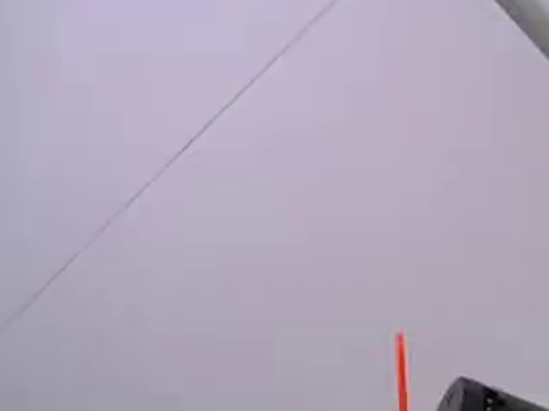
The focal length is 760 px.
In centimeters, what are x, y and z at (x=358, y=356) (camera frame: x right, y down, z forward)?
(10.1, 18.1, 90.1)

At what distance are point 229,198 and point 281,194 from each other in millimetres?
59

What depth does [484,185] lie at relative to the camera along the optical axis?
0.89 metres

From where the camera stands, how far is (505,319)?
2.940 feet

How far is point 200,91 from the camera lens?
2.896ft

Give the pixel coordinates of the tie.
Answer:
(402, 398)

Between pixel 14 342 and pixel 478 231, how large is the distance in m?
0.55

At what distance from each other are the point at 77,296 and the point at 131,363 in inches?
3.86

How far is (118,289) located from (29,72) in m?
0.26

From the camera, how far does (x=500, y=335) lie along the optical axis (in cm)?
89.7

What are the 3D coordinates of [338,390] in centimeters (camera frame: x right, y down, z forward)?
(7.8, 22.3, 90.3)

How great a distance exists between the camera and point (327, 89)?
882 millimetres

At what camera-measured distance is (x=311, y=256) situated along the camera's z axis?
0.89 metres

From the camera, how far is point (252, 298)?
898 mm

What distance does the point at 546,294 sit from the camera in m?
0.89
